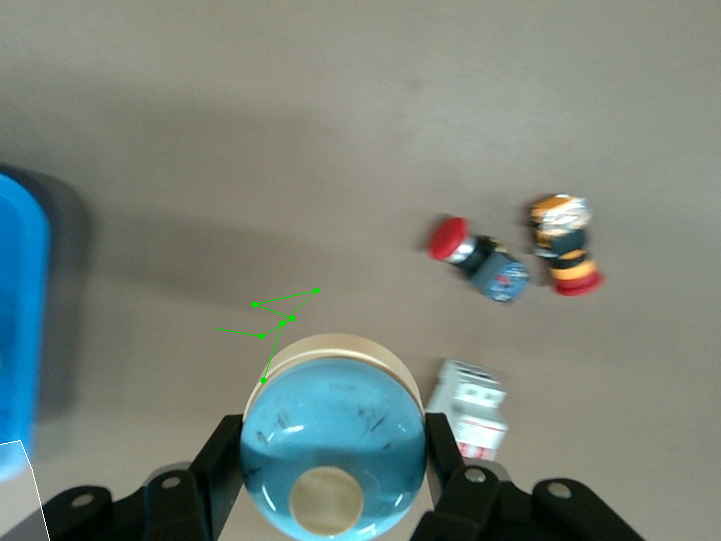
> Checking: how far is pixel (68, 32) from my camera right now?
Close to 28.6 centimeters.
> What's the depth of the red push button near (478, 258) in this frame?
Its depth is about 33.3 centimeters.
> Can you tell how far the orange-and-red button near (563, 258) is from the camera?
Roughly 34.3 centimeters from the viewpoint.
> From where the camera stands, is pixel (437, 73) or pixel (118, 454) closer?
Pixel (437, 73) is closest.
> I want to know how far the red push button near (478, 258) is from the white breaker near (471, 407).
It's about 12.2 centimeters.
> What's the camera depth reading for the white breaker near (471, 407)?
35.4 centimeters.
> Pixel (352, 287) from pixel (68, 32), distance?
Roughly 26.5 centimeters.
